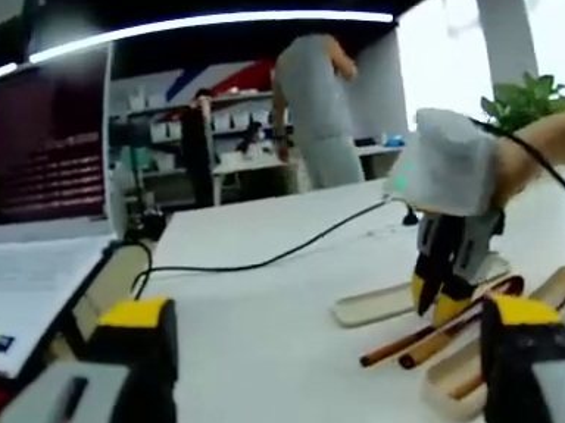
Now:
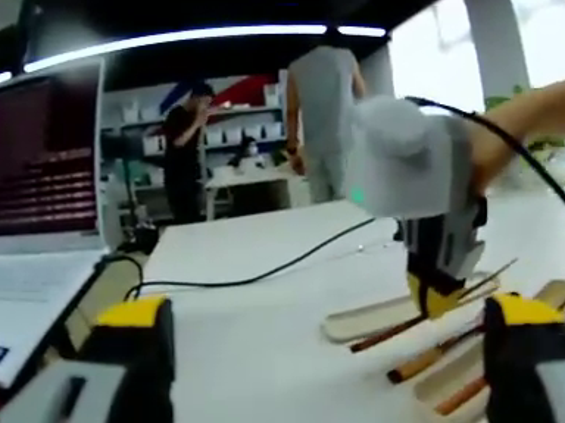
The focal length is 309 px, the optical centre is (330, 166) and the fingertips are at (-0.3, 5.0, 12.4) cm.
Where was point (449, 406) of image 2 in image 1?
[463, 390]
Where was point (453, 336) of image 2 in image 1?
[463, 319]
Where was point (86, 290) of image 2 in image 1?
[94, 276]
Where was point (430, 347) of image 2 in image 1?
[440, 331]
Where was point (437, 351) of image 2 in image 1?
[446, 336]
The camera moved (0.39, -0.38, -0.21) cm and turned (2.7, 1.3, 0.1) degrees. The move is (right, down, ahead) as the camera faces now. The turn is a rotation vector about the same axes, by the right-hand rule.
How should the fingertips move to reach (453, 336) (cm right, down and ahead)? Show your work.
Match in image 1: (463, 319)
Lens distortion: too large to triangulate
Depth ≈ 26.5 cm
Right of the camera ≈ 12.6 cm
Down from the camera ≈ 17.5 cm
Offset = (right, down, depth) - fingertips = (12.6, 17.5, 26.5) - (-0.3, 5.0, 12.4) = (12.9, 12.5, 14.1) cm
Is that point where the fingertips would close? no
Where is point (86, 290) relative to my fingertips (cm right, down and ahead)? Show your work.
Match in image 1: (94, 276)
Lens distortion: too large to triangulate
Depth ≈ 20.1 cm
Right of the camera ≈ -22.6 cm
Down from the camera ≈ 11.4 cm
Offset = (right, down, depth) - fingertips = (-22.6, 11.4, 20.1) - (-0.3, 5.0, 12.4) = (-22.3, 6.4, 7.7) cm
Is that point where the fingertips would close? no
